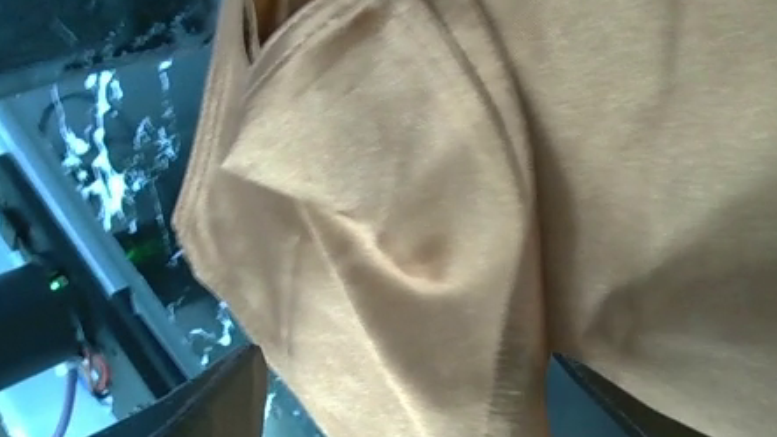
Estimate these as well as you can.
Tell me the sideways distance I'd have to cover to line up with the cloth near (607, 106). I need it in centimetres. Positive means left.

-4.2

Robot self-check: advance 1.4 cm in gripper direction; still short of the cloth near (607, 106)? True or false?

True

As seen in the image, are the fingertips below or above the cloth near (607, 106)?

Below

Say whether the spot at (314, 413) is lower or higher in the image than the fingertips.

Lower

